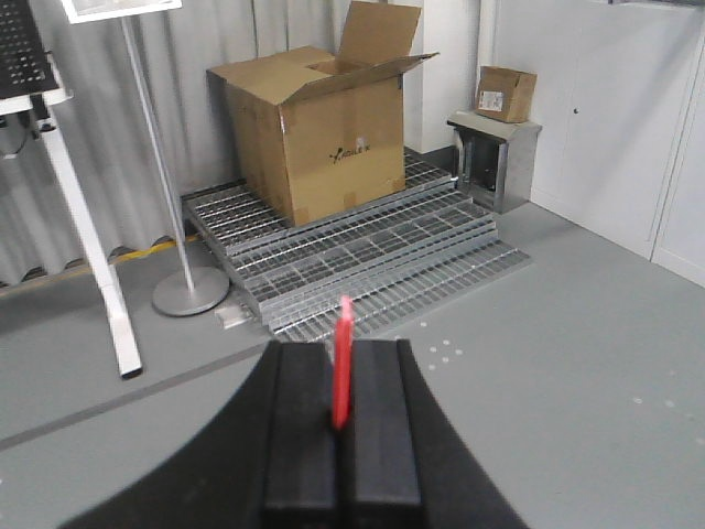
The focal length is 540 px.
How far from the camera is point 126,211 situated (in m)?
2.104

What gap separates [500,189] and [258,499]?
231.4 centimetres

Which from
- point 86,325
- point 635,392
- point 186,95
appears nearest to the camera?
point 635,392

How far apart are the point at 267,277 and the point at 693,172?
1.391m

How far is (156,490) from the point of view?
0.249 feet

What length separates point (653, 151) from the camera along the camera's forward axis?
1.825 m

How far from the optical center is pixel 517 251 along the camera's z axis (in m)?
2.022

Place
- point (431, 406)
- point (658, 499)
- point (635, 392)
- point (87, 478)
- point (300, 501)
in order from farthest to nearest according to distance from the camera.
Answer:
point (635, 392), point (87, 478), point (658, 499), point (431, 406), point (300, 501)

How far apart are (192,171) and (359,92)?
866 mm

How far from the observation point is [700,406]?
1.389m

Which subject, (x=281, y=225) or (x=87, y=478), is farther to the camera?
(x=281, y=225)

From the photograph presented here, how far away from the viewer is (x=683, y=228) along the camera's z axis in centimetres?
181.5

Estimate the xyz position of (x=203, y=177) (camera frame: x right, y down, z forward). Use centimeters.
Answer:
(-58.1, -26.1, 231.7)

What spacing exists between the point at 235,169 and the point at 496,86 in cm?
114.5

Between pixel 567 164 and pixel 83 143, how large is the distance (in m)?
1.838

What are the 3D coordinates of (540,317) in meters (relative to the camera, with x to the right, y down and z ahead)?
(0.633, 0.248, 1.720)

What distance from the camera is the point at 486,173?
2.338 m

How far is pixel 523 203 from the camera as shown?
2.377 metres

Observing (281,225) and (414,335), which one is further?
(281,225)

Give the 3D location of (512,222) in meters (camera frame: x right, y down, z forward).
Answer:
(0.713, -0.071, 2.242)

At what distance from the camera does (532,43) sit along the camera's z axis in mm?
2129

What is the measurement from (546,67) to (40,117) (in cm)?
175.2
